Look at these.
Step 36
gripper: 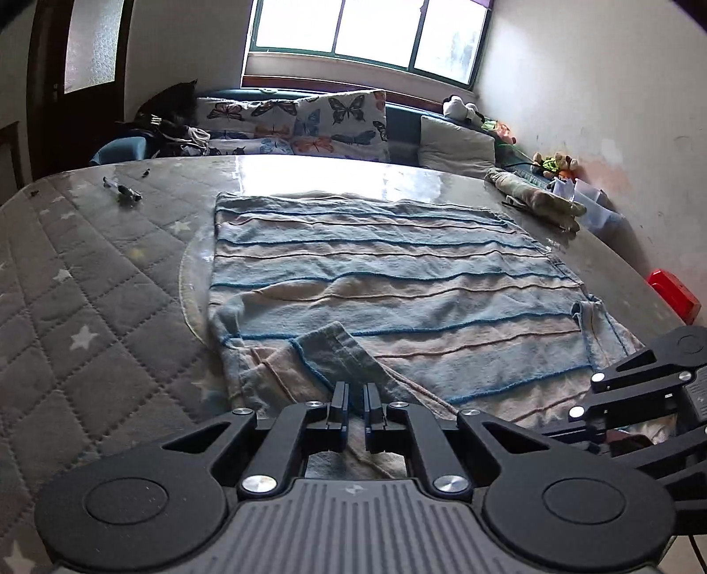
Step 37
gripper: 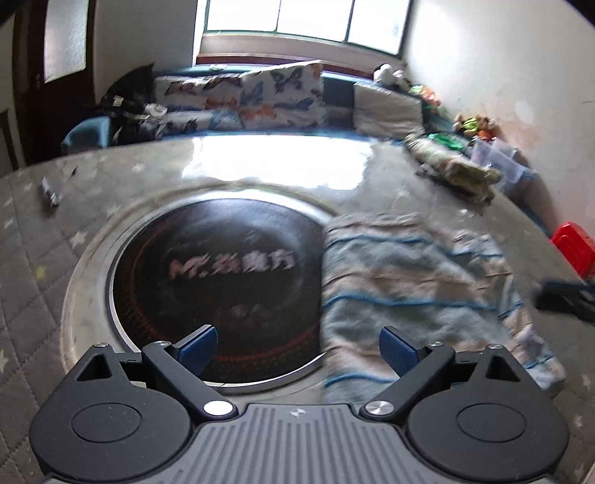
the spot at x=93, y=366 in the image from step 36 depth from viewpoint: 6.0 in
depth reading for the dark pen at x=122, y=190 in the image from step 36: 12.9 in
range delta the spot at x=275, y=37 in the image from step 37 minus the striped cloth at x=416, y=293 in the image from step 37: 66.0 in
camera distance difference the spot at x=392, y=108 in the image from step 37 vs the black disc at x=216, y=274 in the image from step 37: 60.2 in
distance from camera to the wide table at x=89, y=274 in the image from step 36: 8.3 in
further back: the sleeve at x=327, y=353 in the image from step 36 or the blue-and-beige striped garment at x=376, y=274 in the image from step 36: the blue-and-beige striped garment
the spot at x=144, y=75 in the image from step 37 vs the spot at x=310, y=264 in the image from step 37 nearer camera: the spot at x=310, y=264 in the image from step 37
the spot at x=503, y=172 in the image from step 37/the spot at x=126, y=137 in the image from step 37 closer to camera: the spot at x=126, y=137 in the image from step 37
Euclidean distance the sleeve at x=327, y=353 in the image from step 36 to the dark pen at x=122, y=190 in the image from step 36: 14.6 in
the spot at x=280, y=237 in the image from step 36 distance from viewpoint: 12.0 in
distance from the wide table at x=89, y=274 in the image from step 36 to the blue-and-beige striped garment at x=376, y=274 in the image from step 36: 10.0 in
